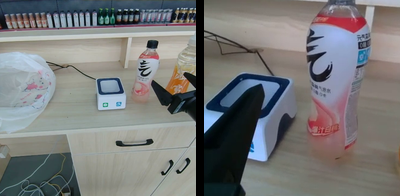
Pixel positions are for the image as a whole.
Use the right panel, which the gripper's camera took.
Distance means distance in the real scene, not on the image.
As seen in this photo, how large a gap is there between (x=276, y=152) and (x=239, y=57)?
0.385m

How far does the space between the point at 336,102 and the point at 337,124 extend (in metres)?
0.030

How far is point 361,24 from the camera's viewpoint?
16.8cm

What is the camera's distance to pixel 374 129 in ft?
0.973

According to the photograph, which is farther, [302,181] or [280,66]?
[280,66]

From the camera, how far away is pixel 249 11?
0.612 m

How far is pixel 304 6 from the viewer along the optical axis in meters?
0.540

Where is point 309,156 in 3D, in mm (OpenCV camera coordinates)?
(11, 77, 261)

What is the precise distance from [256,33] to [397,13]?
0.417m

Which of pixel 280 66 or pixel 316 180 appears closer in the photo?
pixel 316 180

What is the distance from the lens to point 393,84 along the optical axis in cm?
40.7

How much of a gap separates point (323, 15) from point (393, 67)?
1.239ft

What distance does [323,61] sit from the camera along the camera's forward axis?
0.583 ft

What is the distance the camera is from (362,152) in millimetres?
260

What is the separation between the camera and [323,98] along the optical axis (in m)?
0.206

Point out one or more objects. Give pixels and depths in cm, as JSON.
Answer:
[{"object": "pink bottle", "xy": [338, 79], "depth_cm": 18.6}]

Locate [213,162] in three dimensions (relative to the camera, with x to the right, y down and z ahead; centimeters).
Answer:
(-3.0, 2.2, 7.3)

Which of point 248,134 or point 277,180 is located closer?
point 248,134
